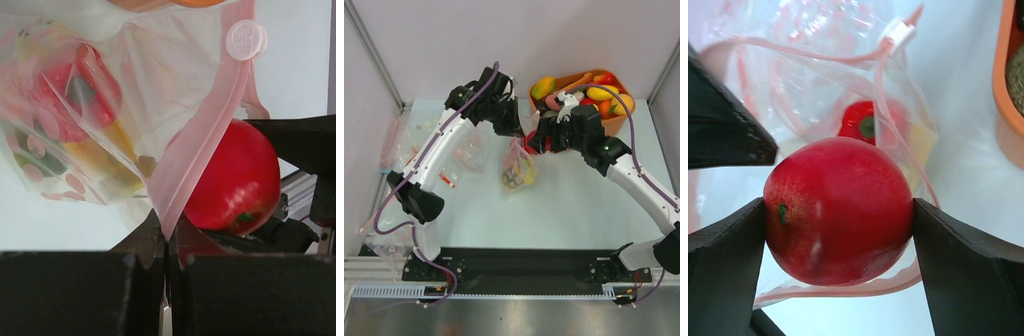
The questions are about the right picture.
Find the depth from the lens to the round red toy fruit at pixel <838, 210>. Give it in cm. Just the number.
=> 11.3
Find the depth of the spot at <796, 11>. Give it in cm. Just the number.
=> 54.6
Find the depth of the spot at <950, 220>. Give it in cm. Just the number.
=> 11.3
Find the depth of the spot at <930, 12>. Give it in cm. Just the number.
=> 45.4
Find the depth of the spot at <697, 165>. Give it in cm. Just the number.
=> 12.9
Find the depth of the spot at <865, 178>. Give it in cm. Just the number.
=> 12.0
